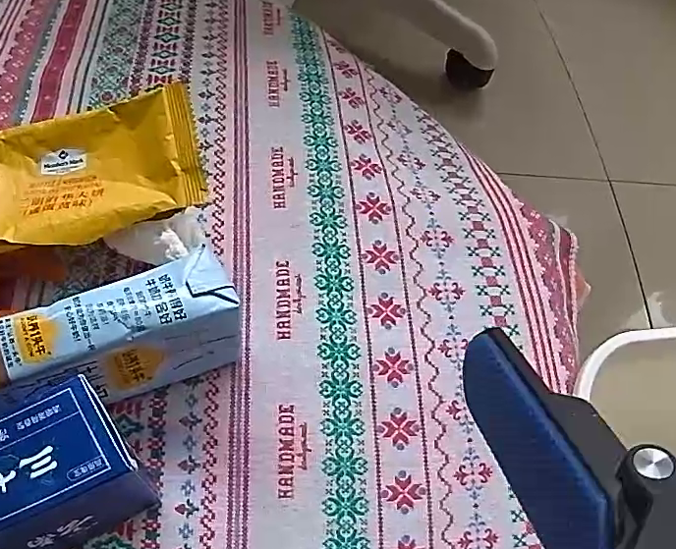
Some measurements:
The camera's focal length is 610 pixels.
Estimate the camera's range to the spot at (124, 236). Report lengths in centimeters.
Around 26.2 cm.

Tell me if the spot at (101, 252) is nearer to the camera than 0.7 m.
yes

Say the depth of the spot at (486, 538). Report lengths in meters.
Maybe 0.240 m.

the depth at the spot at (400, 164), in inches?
That's 13.5 in.

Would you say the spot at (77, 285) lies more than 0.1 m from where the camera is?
yes

